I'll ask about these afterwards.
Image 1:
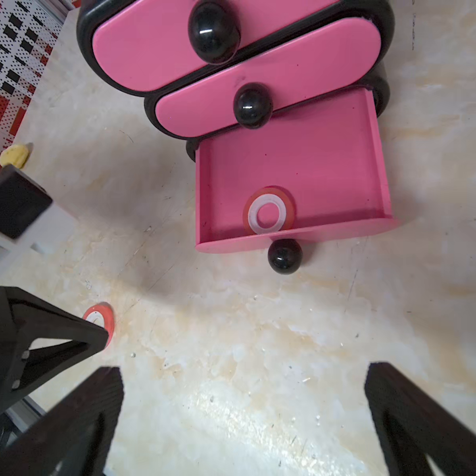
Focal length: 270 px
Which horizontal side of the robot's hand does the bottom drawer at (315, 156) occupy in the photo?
Right.
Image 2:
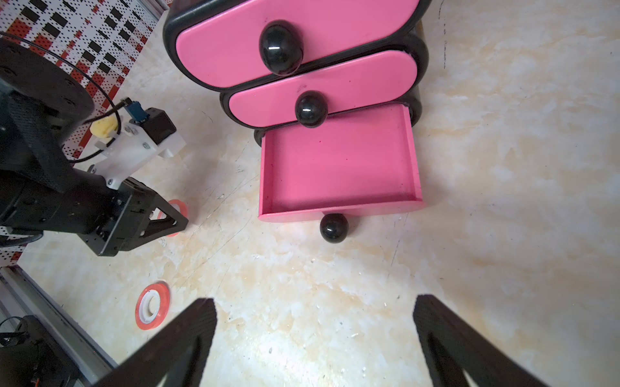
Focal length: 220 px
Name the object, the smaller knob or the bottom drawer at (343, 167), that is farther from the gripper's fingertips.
The bottom drawer.
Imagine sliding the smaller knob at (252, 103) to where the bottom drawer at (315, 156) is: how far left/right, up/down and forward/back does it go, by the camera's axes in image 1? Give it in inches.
Right 2.7 in; down 0.7 in; forward 2.8 in.
